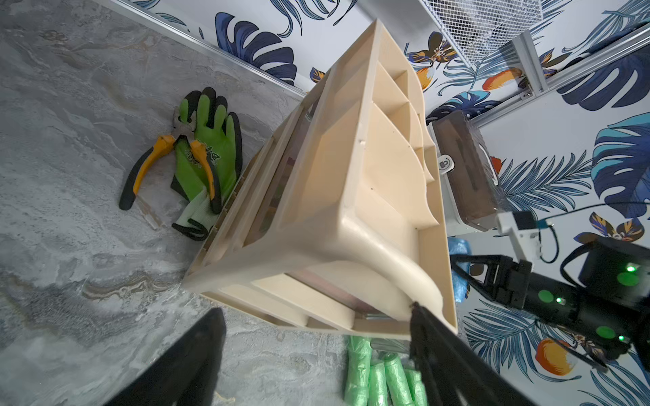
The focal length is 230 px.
Between the point at (274, 226) and the beige organizer @ (352, 218), the one that lies farther from the camera is the point at (274, 226).
Between the point at (102, 171) and the point at (380, 205), the one that lies farther from the camera is the point at (102, 171).
Between the point at (496, 129) and the point at (129, 210), the one that lies farther from the camera is the point at (496, 129).
Between the point at (523, 258) and the point at (460, 187), the one that lies farther from the camera is the point at (460, 187).
The 3D distance between the beige organizer @ (352, 218) and the point at (460, 187) comes to 66.4 cm.
